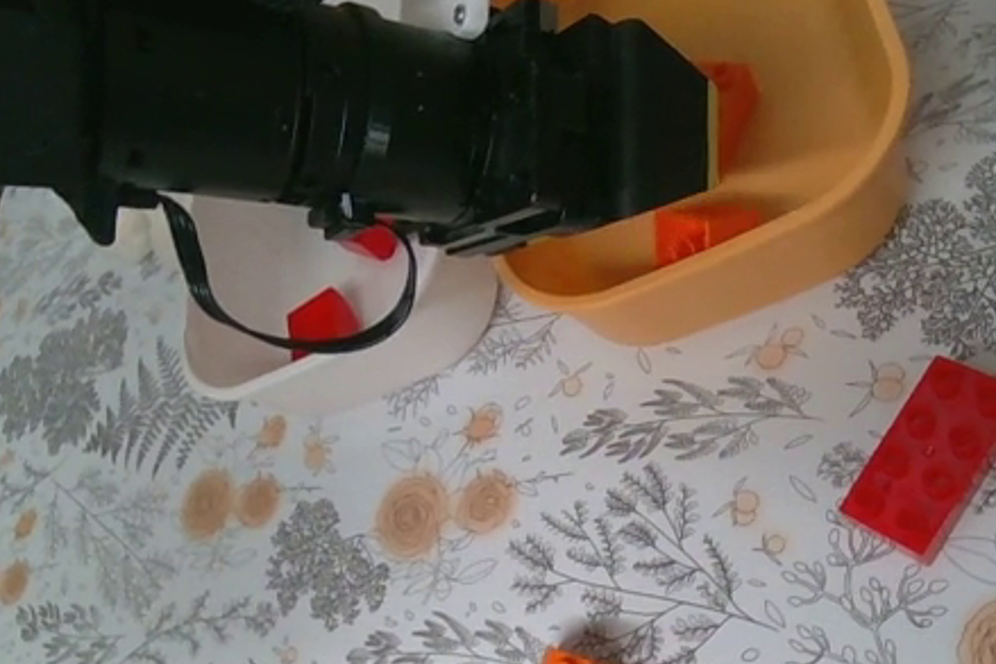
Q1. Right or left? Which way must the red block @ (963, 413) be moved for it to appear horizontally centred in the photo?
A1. Left

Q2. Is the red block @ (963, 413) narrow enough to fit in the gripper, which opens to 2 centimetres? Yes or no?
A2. No

